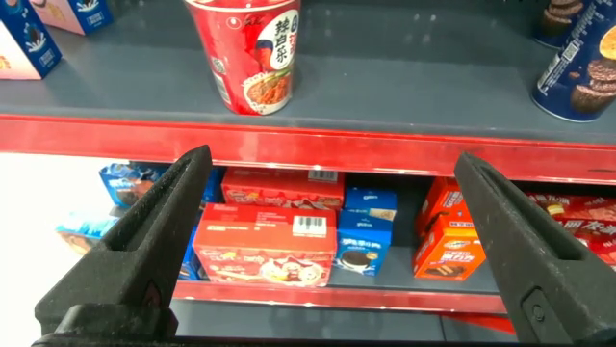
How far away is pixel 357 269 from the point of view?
0.628m

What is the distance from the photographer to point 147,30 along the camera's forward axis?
404 millimetres

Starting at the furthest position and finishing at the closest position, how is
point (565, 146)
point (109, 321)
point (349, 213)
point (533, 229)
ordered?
point (349, 213) > point (565, 146) > point (533, 229) > point (109, 321)

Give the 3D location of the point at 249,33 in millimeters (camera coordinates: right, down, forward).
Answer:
(-46, -111, 243)

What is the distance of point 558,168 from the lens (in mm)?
315

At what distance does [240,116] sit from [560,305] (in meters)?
0.280

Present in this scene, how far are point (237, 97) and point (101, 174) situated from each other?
498 mm

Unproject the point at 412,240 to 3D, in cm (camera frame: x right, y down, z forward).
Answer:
(22.4, 13.7, 68.8)

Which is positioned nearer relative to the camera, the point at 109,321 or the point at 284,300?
the point at 109,321

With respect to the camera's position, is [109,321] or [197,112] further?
[197,112]

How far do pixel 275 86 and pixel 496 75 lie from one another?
0.261 meters

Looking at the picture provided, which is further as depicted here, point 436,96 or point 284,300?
point 284,300

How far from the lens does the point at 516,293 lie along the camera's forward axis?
0.089 m

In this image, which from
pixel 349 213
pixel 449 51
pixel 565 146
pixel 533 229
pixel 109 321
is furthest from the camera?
pixel 349 213

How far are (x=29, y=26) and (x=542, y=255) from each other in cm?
44.6

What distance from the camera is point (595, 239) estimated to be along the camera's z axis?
0.565 metres

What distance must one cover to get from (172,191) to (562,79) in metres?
0.369

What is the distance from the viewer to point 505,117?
0.322m

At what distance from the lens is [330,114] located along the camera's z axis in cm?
31.5

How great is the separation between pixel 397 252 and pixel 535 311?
2.030 feet

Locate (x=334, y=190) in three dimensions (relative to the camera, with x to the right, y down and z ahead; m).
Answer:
(0.046, 0.023, 0.581)

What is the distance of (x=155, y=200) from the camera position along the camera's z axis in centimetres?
9.5

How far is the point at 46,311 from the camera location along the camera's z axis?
6.5 cm
